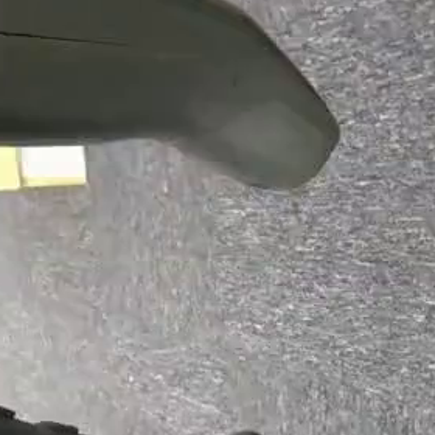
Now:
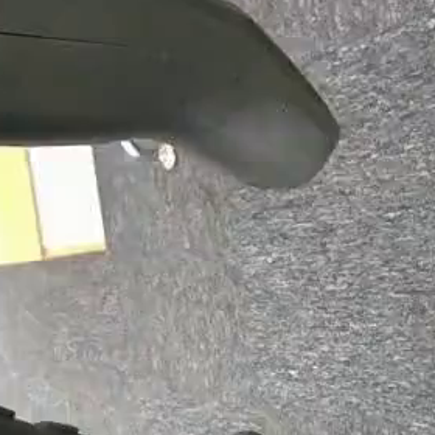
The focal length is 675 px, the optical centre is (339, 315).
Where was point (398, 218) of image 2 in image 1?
[368, 187]
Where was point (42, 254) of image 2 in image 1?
[23, 183]
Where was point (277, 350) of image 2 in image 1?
[245, 303]
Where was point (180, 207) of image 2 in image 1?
[161, 150]
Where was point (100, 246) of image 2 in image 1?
[80, 180]
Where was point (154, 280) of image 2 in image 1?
[132, 220]
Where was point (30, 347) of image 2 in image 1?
[9, 273]
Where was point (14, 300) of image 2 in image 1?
out of view
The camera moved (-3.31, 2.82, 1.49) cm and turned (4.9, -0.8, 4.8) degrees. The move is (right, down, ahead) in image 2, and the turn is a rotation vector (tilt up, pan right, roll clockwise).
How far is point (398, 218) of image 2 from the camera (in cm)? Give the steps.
Same point in image 1: (368, 187)
Lens distortion: small
Corrected for the turn = (368, 187) rotated by (-4.9, 0.8, -4.8) degrees = (369, 244)
Parallax in x = 369 − 398 = -29 px
Pixels from centre = 369 − 339 = 30 px
Depth = (focal length × move right − pixels from centre × move ahead) / parallax = (675 × (-3.31) − 30 × 1.49) / (-29) = (-2234.25 − 44.7) / (-29) = -2278.95 / (-29) = 78.6 cm
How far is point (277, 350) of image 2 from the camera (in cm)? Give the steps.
Same point in image 1: (245, 303)
Lens distortion: small
Corrected for the turn = (245, 303) rotated by (-4.9, 0.8, -4.8) degrees = (256, 368)
Parallax in x = 256 − 277 = -21 px
Pixels from centre = 256 − 339 = -83 px
Depth = (focal length × move right − pixels from centre × move ahead) / parallax = (675 × (-3.31) − (-83) × 1.49) / (-21) = (-2234.25 − (-123.67)) / (-21) = -2110.58 / (-21) = 100.5 cm
